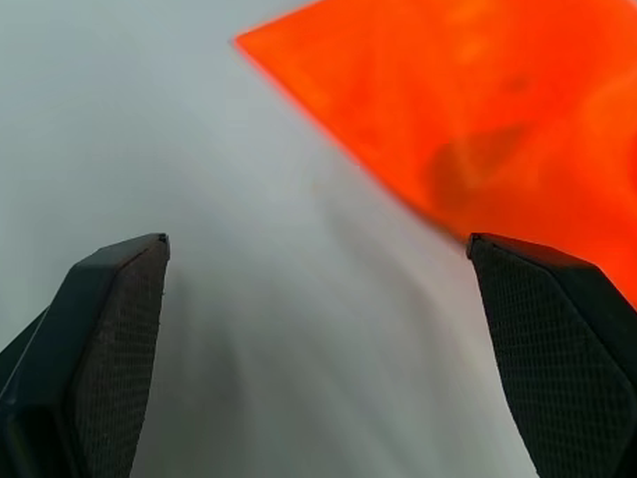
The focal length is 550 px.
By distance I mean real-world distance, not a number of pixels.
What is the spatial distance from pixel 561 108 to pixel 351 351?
0.411 feet

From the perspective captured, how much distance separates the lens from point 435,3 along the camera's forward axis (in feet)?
0.751

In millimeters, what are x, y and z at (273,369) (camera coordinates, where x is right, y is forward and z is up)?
(-10, 129, -30)

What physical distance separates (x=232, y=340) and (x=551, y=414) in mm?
73

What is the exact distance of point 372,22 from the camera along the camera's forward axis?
0.222 metres

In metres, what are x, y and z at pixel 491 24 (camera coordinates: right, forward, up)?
(0.070, 0.224, 0.087)

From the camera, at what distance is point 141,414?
0.083 metres

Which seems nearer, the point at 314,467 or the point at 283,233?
the point at 314,467

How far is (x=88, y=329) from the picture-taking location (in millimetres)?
64

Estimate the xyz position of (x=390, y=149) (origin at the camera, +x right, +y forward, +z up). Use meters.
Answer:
(0.024, 0.187, 0.030)

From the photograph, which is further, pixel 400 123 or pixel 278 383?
pixel 400 123

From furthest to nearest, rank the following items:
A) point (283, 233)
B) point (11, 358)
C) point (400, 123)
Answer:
point (400, 123), point (283, 233), point (11, 358)

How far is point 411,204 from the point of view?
0.176 m

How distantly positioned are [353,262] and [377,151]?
4.8cm

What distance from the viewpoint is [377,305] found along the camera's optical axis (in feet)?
0.486

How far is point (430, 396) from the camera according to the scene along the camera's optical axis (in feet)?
0.432

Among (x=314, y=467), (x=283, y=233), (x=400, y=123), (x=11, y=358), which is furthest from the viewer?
(x=400, y=123)

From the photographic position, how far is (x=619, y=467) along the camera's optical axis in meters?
0.065

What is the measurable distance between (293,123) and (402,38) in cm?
6.3

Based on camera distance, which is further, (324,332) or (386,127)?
(386,127)

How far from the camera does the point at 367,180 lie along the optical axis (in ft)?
0.590

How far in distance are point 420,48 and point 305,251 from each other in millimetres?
108

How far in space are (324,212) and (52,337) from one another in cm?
11.0
